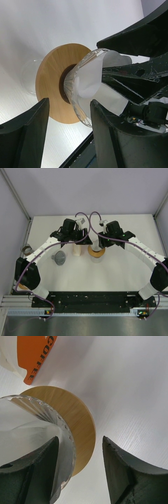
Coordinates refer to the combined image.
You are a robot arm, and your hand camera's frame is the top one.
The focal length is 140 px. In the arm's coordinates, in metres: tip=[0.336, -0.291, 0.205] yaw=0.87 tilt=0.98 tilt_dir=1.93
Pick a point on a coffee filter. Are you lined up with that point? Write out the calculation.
Coffee filter: at (95, 76)
Spot straight below the gripper: (69, 102)
Error right in the picture ≈ 0.016 m
Error up in the picture ≈ 0.029 m
Picture right, in the arm's axes = (cos(yaw), sin(yaw)) = (cos(0.87), sin(0.87)) = (0.645, 0.764)
Picture up, in the arm's axes = (-sin(yaw), cos(yaw)) = (-0.764, 0.645)
Move = error right · picture right + error up · picture up = 0.016 · (0.645, 0.764) + 0.029 · (-0.764, 0.645) = (-0.012, 0.031) m
New position = tip + move = (0.336, -0.291) + (-0.012, 0.031) = (0.324, -0.260) m
Length of the move = √((-0.012)² + 0.031²) = 0.033 m
Lined up (within 0.02 m)? 0.033 ≥ 0.02, so no
